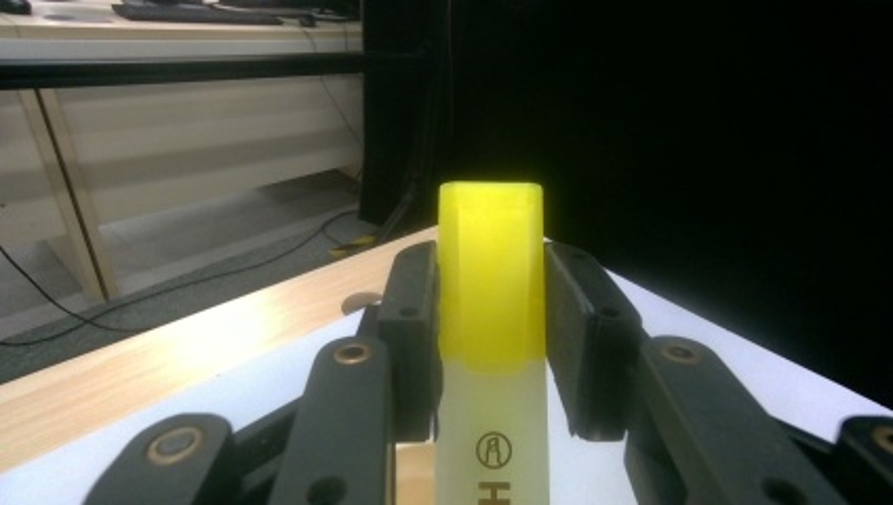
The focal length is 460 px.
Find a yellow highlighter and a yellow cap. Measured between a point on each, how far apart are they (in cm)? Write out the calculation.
Yellow highlighter: at (491, 470), depth ≈ 8.5 cm
Yellow cap: at (491, 211), depth ≈ 9.4 cm
Difference across the image ≈ 4.9 cm
Depth difference = 9.4 - 8.5 = 0.9 cm
Distance = sqrt(difference across the image^2 + depth difference^2) = sqrt(4.9^2 + 0.9^2) = 5.0 cm
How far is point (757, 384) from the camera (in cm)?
39.9
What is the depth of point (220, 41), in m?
1.198
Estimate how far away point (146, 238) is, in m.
1.607
